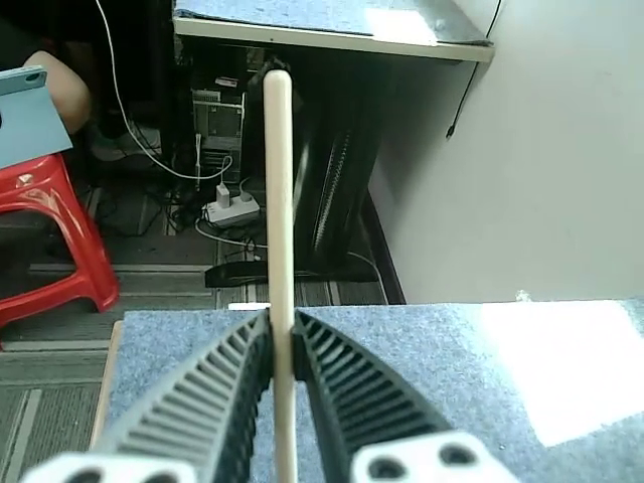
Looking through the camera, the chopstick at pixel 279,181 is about 11.8 cm away.
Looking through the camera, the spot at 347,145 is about 112.6 cm away.
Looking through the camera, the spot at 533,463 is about 34.3 cm away.
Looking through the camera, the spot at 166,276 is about 136.3 cm away.
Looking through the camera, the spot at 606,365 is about 41.8 cm away.
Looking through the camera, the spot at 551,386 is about 39.0 cm away.
